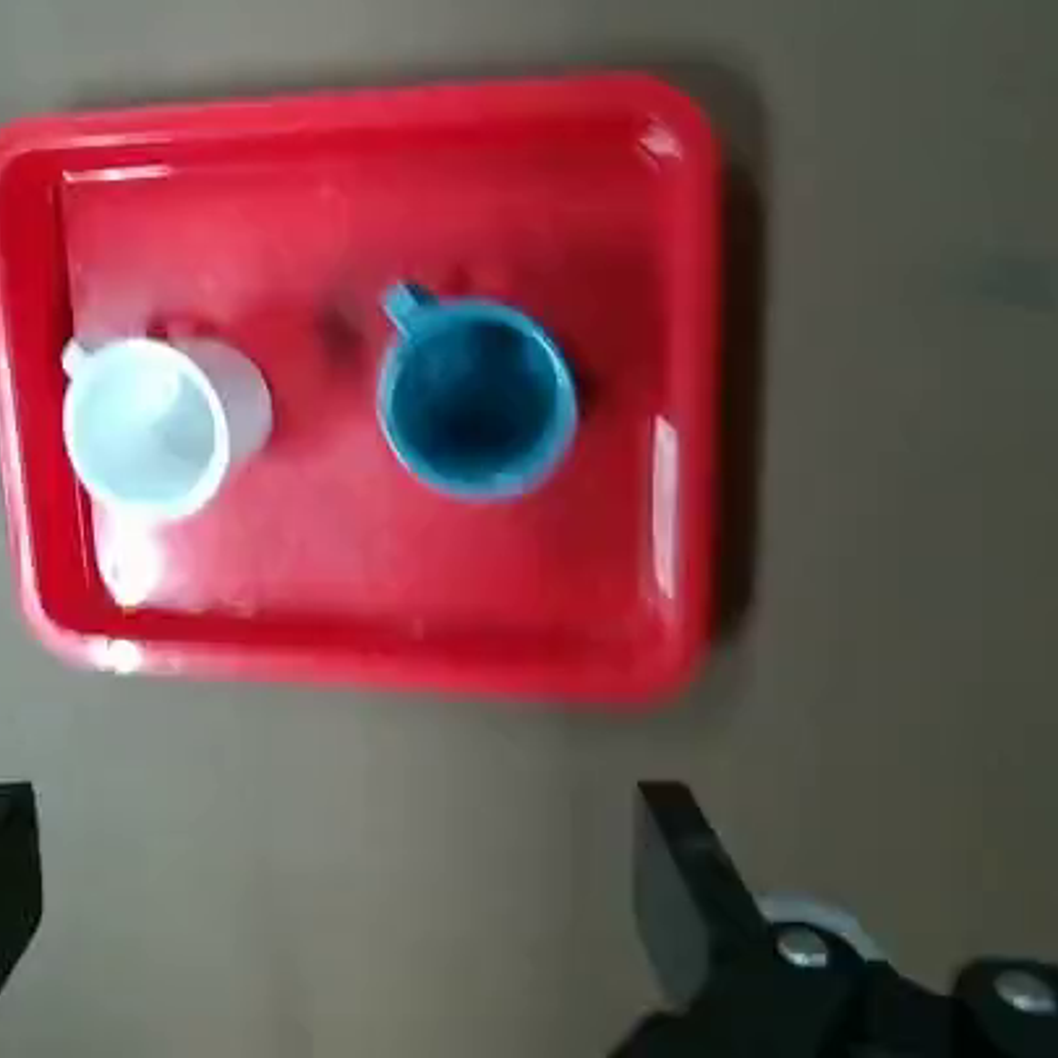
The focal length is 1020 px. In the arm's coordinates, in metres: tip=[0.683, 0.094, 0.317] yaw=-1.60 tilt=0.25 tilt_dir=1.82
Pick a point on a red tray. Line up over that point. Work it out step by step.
Red tray: pixel (688, 408)
Spot straight below the gripper: (533, 461)
Error right in the image ≈ 0.059 m
Error up in the image ≈ 0.017 m
Image right, in the arm's axes = (cos(yaw), sin(yaw)) = (cos(-1.60), sin(-1.60)) = (-0.029, -1.000)
Image up, in the arm's axes = (-sin(yaw), cos(yaw)) = (1.000, -0.029)
Move = error right × image right + error up × image up = 0.059 × (-0.029, -1.000) + 0.017 × (1.000, -0.029) = (0.015, -0.059) m
Target = tip + move = (0.683, 0.094) + (0.015, -0.059) = (0.698, 0.035) m
Distance to move = √(0.015² + (-0.059)²) = 0.061 m
Lined up already (within 0.02 m)? 0.061 ≥ 0.02, so no
